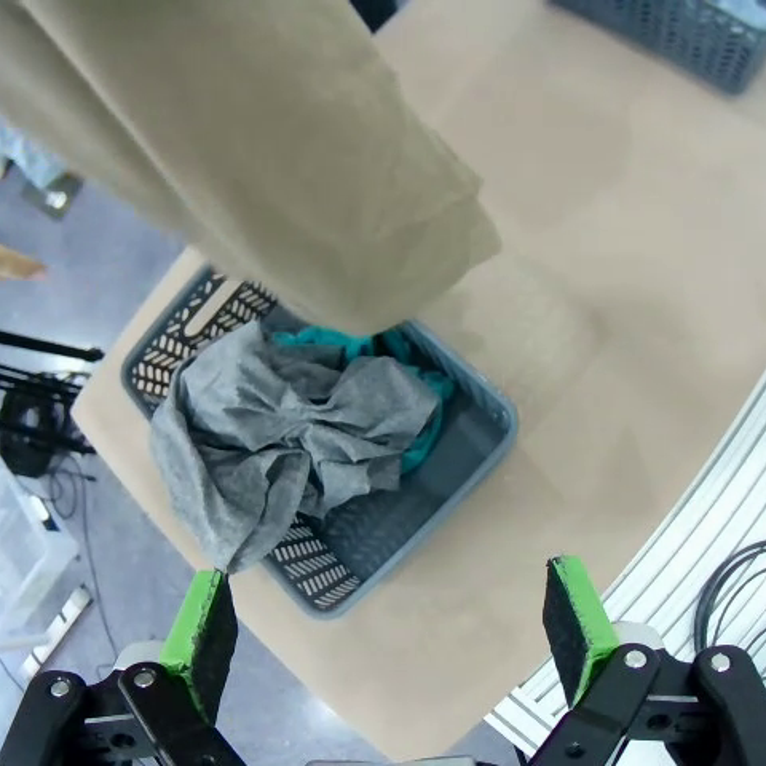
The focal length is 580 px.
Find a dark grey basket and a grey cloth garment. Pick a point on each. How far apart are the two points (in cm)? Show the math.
Dark grey basket: at (717, 39), depth ≈ 44.3 cm
Grey cloth garment: at (270, 434), depth ≈ 45.3 cm
Gap in the image plane ≈ 59.4 cm
Depth gap = 45.3 - 44.3 = 1.0 cm
Straight-line distance = sqrt(gap in the image plane^2 + depth gap^2) = sqrt(59.4^2 + 1.0^2) = 59.4 cm
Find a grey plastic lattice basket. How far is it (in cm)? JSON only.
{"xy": [329, 559], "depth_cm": 53.3}
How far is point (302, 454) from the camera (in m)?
0.463
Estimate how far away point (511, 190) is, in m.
0.565
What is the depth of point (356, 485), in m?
0.448
